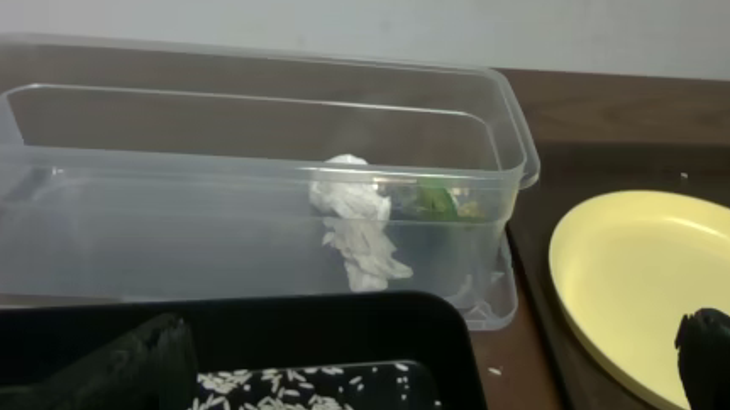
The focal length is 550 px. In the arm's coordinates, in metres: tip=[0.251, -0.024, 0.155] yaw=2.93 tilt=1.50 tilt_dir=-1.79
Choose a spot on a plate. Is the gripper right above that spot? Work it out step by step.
Plate: at (661, 254)
Spot straight below the gripper: below the image
Offset right in the image ≈ 0.170 m
Offset up in the image ≈ 0.215 m
Image right, in the arm's axes = (cos(yaw), sin(yaw)) = (cos(2.93), sin(2.93)) = (-0.978, 0.210)
Image up, in the arm's axes = (-sin(yaw), cos(yaw)) = (-0.210, -0.978)
Move = offset right × image right + offset up × image up = 0.170 × (-0.978, 0.210) + 0.215 × (-0.210, -0.978) = (-0.211, -0.175) m
New position = tip + move = (0.251, -0.024) + (-0.211, -0.175) = (0.040, -0.199) m
Length of the move = √((-0.211)² + (-0.175)²) = 0.274 m
Lined up (within 0.02 m)? 0.274 ≥ 0.02, so no
